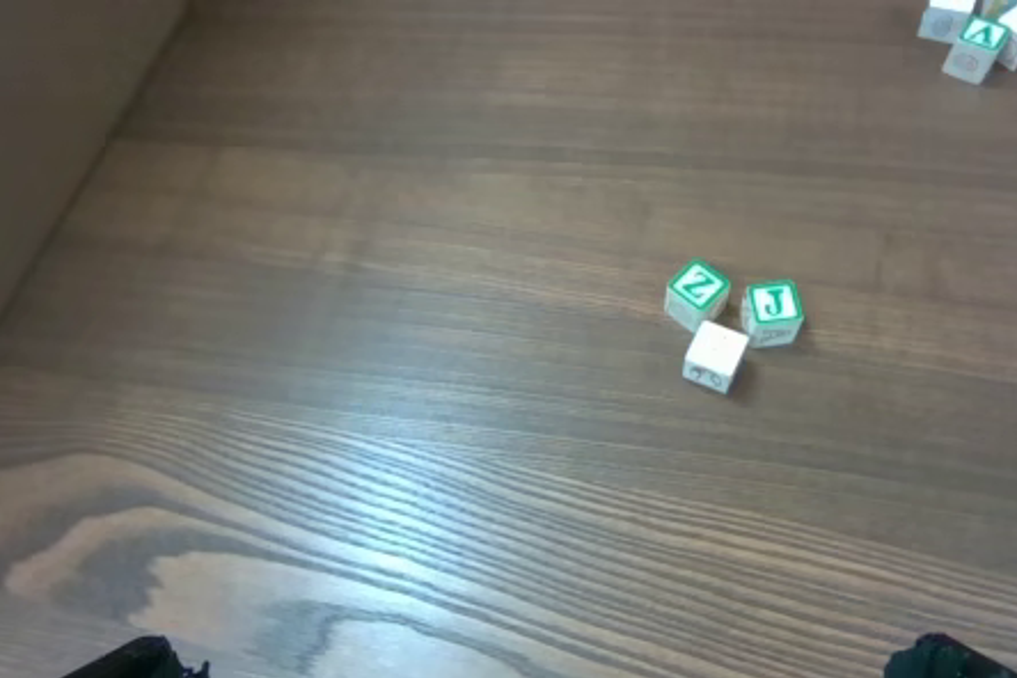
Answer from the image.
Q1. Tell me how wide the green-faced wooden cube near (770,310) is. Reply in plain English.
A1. 1.5 inches

